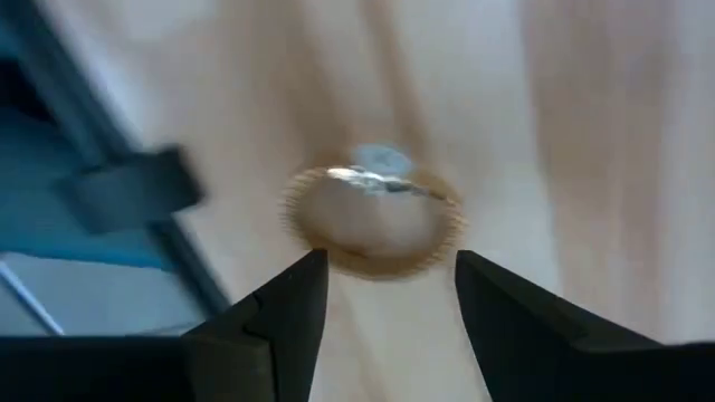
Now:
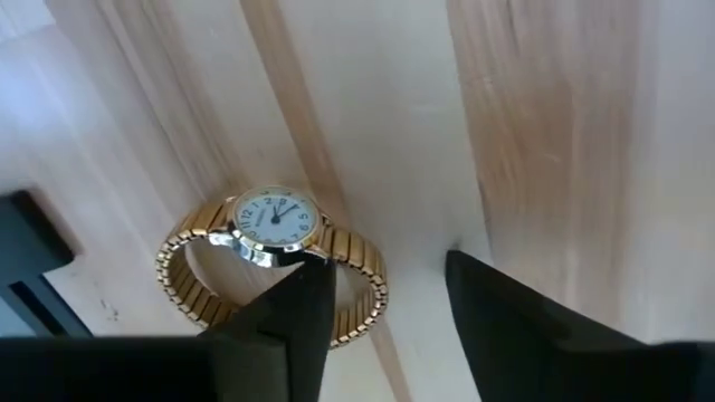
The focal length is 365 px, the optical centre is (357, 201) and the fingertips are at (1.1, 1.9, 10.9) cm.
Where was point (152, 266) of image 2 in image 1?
[277, 202]
